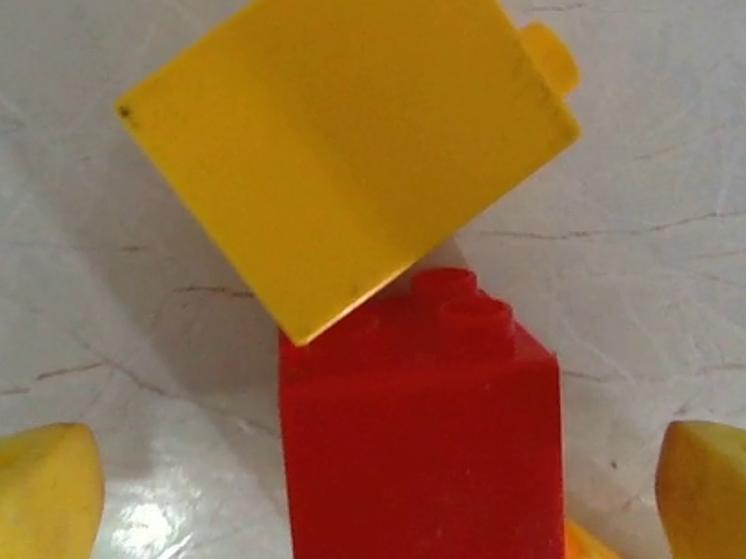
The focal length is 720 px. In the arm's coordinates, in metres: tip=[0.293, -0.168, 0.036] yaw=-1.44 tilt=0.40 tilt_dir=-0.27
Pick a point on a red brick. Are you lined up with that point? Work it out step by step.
Red brick: pixel (419, 463)
Going straight down, the gripper lands at: (377, 462)
Error right in the image ≈ 0.003 m
Error up in the image ≈ 0.007 m
Image right, in the arm's axes = (cos(yaw), sin(yaw)) = (cos(-1.44), sin(-1.44)) = (0.130, -0.991)
Image up, in the arm's axes = (-sin(yaw), cos(yaw)) = (0.991, 0.130)
Move = error right · image right + error up · image up = 0.003 · (0.130, -0.991) + 0.007 · (0.991, 0.130) = (0.007, -0.002) m
New position = tip + move = (0.293, -0.168) + (0.007, -0.002) = (0.300, -0.170) m
Distance to move = √(0.007² + (-0.002)²) = 0.007 m
Lined up (within 0.02 m)? 0.007 < 0.02, so yes
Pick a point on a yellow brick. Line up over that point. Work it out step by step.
Yellow brick: pixel (346, 108)
Going straight down, the gripper lands at: (377, 462)
Error right in the image ≈ -0.005 m
Error up in the image ≈ 0.045 m
Image right, in the arm's axes = (cos(yaw), sin(yaw)) = (cos(-1.44), sin(-1.44)) = (0.130, -0.991)
Image up, in the arm's axes = (-sin(yaw), cos(yaw)) = (0.991, 0.130)
Move = error right · image right + error up · image up = -0.005 · (0.130, -0.991) + 0.045 · (0.991, 0.130) = (0.044, 0.011) m
New position = tip + move = (0.293, -0.168) + (0.044, 0.011) = (0.337, -0.157) m
Distance to move = √(0.044² + 0.011²) = 0.045 m
Lined up before the move (within 0.02 m)? 0.045 ≥ 0.02, so no
